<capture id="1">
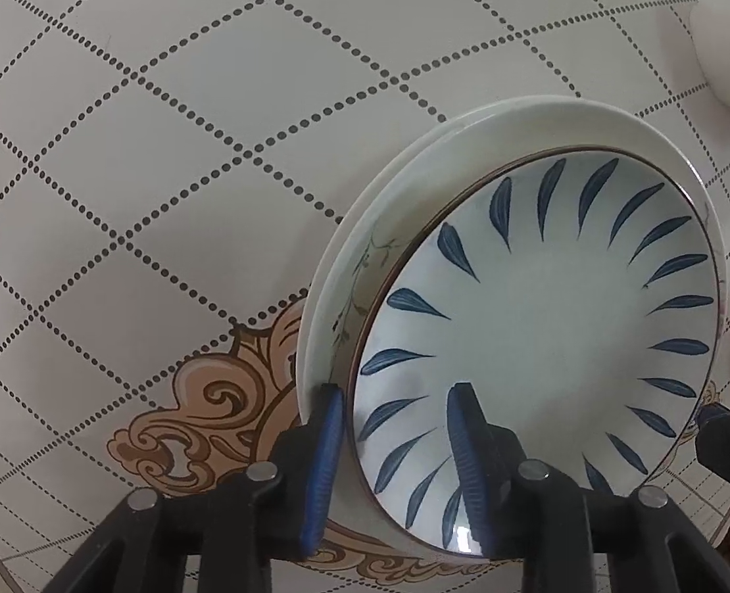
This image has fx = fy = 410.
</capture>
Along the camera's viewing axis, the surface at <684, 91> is 15.3 cm out.
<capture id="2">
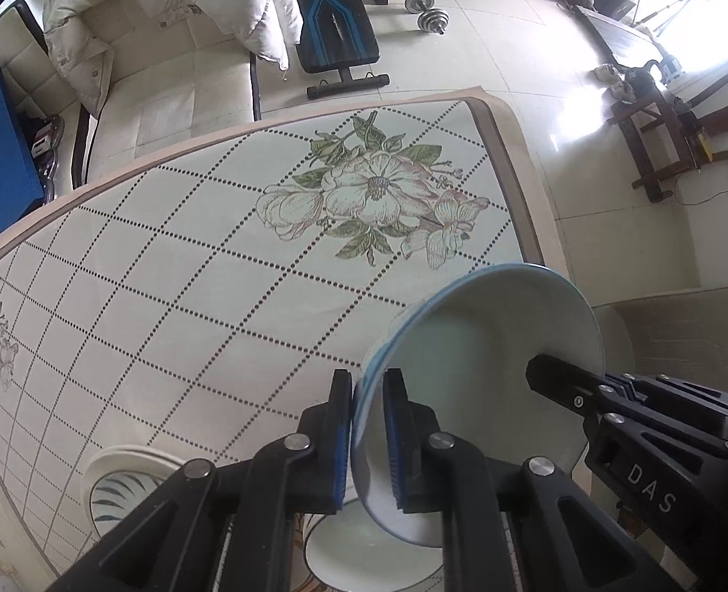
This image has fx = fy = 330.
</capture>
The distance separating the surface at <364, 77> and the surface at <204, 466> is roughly 126.0 cm.
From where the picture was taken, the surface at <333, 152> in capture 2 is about 25.9 cm away.
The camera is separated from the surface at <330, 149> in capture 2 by 25.8 cm.
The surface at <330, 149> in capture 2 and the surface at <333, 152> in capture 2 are 0.4 cm apart.
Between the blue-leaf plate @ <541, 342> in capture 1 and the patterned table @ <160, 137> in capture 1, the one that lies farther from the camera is the blue-leaf plate.
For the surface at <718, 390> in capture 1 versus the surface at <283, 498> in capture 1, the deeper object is the surface at <718, 390> in capture 1.
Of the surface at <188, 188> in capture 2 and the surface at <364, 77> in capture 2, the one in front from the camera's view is the surface at <188, 188> in capture 2.
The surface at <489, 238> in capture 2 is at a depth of 27.2 cm.
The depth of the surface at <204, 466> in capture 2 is 6.7 cm.
